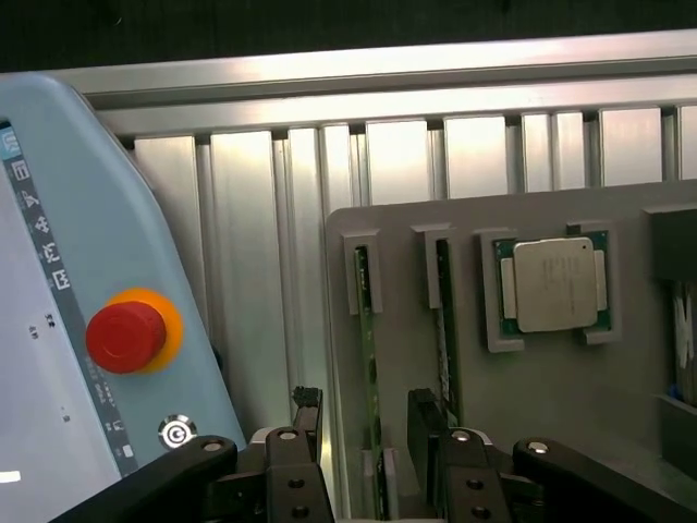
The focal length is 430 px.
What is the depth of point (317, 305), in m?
0.221
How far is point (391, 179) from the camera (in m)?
0.219
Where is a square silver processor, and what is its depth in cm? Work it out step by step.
Location: (555, 269)
Edge pixels: (553, 238), (558, 329)
Apparent size = √((558 − 553)² + (329 − 238)²) = 91 px
Actual size ≈ 4.3 cm
Depth = focal length × actual size ÷ apparent size = 430 × 4.3 ÷ 91 = 20.3 cm
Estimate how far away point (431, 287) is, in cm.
19.3
